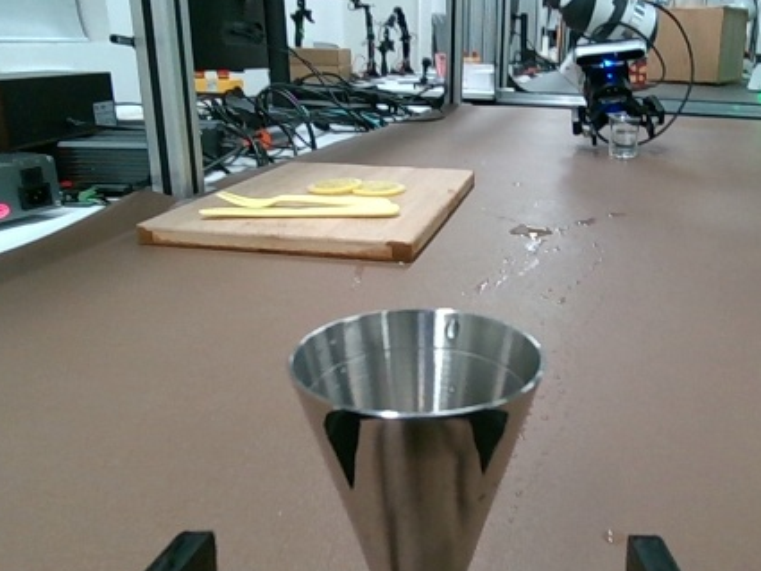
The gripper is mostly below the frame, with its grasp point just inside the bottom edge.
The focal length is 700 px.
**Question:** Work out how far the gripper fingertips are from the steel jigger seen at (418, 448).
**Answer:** 6.2cm

